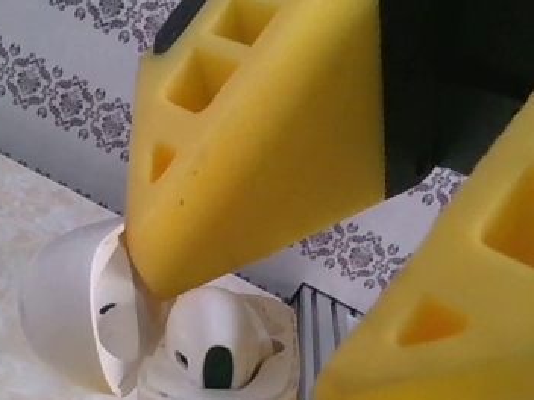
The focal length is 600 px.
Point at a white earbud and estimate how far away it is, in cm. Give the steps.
Pixel: (217, 340)
Edges: (180, 297), (251, 378)
Size in pixels = sqrt((251 - 180)^2 + (378 - 297)^2) = 108 px
True size: about 1.4 cm
Depth = focal length * true size / size in pixels = 600 * 1.4 / 108 = 7.8 cm
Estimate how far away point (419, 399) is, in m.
0.059
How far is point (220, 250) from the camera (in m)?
0.096
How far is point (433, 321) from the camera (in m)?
0.061
